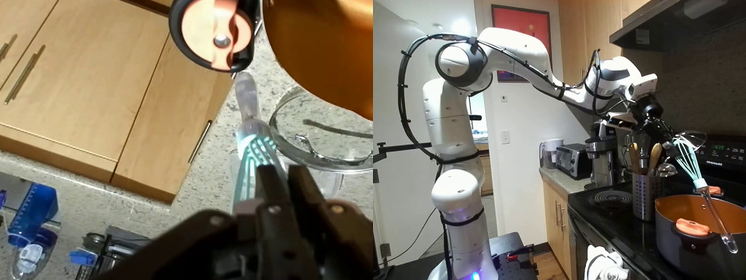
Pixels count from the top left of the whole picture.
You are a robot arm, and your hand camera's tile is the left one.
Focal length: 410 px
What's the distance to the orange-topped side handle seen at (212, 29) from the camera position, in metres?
0.285 metres
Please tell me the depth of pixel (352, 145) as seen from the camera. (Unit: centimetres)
67.7 centimetres
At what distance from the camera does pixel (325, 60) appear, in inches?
14.8 inches
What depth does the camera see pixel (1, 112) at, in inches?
49.7 inches
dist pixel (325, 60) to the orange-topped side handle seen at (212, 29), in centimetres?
14.3 centimetres
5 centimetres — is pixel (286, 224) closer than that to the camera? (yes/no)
No
